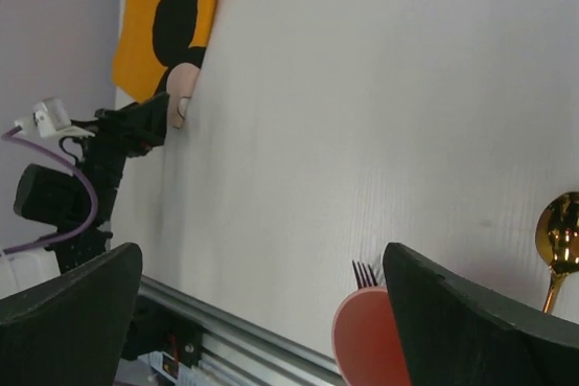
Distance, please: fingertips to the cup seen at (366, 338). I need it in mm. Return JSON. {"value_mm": 204}
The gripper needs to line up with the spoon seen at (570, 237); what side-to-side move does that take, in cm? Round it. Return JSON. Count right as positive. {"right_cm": 21}
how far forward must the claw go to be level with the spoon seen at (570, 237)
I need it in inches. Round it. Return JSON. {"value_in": 3}
